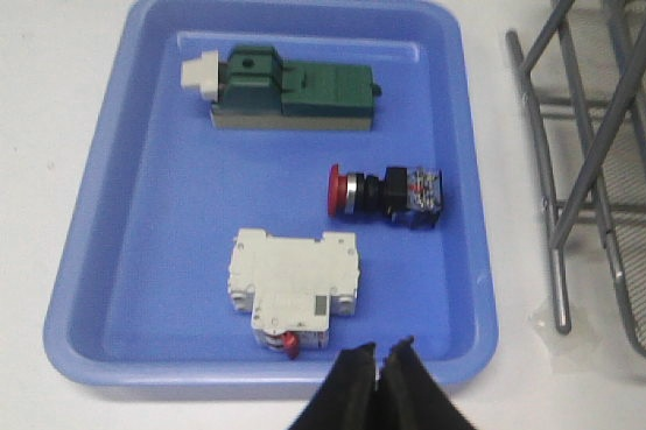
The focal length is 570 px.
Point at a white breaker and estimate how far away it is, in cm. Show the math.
Position in the image: (297, 290)
Opposite edges: (227, 287), (357, 292)
Span in pixels = √((357 - 227)² + (292 - 287)²) = 130 px
Real span ≈ 7.5 cm
Distance from the camera = focal length × real span / span in pixels = 570 × 7.5 / 130 = 32.9 cm
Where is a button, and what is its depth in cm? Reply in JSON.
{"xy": [386, 192], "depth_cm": 38.0}
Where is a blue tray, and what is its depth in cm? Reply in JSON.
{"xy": [141, 210], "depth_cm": 38.0}
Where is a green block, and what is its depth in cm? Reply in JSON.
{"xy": [297, 86], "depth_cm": 41.1}
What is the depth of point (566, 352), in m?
0.369
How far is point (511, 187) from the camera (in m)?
0.427
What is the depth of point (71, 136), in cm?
41.6
